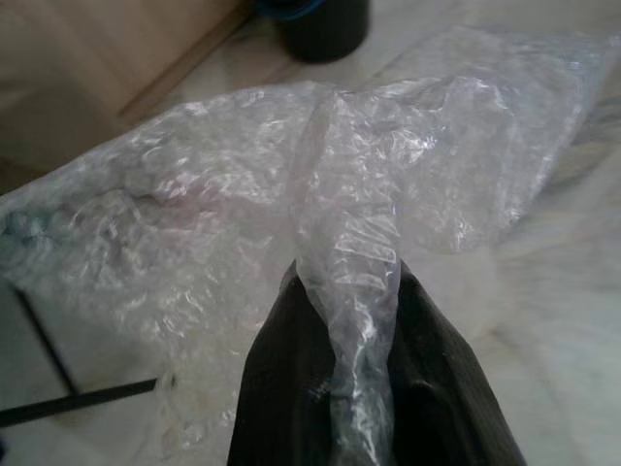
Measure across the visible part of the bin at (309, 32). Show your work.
Real span ≈ 21.2 cm
Edge pixels: (277, 32), (368, 32)
Apparent span = 368 - 277 = 91 px
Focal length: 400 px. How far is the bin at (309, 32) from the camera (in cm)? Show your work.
Distance from the camera = focal length * real span / apparent span = 400 * 21.2 / 91 = 93.2 cm
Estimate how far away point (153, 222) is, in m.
0.137
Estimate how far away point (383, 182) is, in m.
0.080
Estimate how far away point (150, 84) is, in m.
0.948
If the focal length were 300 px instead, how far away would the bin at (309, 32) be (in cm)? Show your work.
Distance from the camera = focal length * real span / apparent span = 300 * 21.2 / 91 = 69.9 cm
